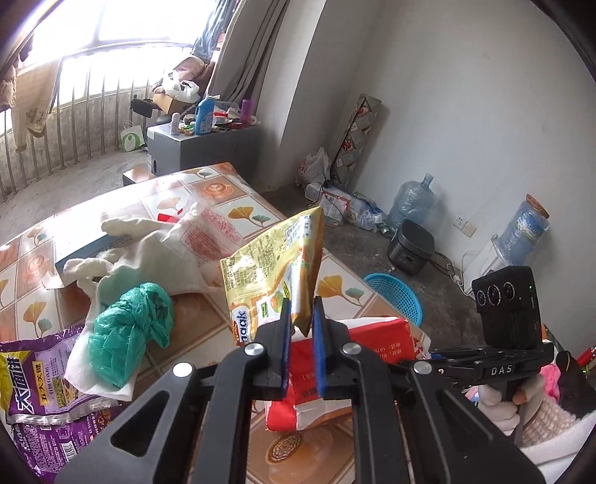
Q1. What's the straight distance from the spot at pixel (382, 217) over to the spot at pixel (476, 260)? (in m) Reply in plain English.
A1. roughly 0.79 metres

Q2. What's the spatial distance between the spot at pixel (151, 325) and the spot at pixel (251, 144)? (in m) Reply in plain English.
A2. Approximately 1.31 metres.

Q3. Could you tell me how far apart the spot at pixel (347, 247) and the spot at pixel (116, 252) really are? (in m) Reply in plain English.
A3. Around 1.14 metres.

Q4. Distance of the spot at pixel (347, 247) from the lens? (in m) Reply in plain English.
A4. Depth: 1.24 metres.

